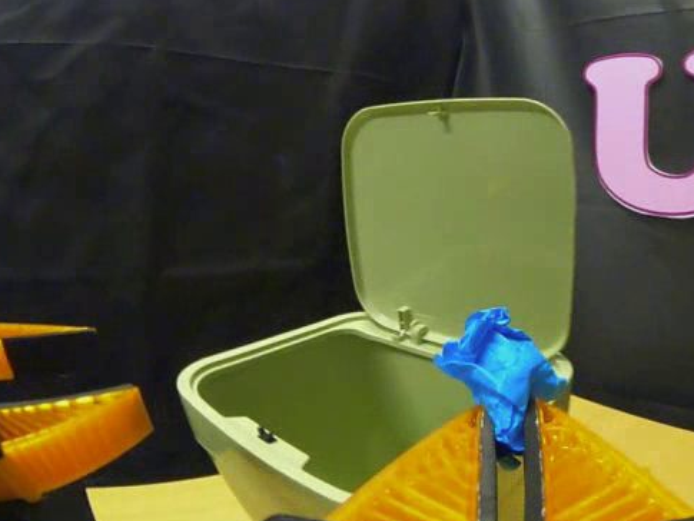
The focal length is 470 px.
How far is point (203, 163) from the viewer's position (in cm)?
97.1

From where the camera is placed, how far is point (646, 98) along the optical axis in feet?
2.069

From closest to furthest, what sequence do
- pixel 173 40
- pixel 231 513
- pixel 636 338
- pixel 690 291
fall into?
pixel 231 513 < pixel 690 291 < pixel 636 338 < pixel 173 40

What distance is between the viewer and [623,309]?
0.703 metres

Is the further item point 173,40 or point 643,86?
point 173,40

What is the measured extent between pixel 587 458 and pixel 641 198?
726 millimetres

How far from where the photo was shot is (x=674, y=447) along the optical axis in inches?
17.95

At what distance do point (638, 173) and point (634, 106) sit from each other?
0.139 meters

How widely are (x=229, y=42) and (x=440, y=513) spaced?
1.061 meters

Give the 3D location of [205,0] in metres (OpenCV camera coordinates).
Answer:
(-0.371, -0.624, 0.875)

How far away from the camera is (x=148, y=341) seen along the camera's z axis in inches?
39.88

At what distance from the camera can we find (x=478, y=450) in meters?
0.111

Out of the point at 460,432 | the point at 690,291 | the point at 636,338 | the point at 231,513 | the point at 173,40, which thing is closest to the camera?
the point at 460,432

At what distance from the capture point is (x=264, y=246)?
1.013 m

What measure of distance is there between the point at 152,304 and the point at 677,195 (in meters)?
1.075

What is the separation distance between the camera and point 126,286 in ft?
3.204

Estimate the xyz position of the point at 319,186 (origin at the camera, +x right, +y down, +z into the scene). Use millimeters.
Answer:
(-63, -178, 1012)

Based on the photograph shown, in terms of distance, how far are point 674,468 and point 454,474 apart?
527mm

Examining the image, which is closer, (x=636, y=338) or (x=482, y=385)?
(x=482, y=385)

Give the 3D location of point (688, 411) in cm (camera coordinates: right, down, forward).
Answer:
(54.4, 30.7, 59.7)

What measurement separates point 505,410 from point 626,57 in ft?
2.684

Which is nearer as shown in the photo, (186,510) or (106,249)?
(186,510)

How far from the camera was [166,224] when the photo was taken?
98.3 cm
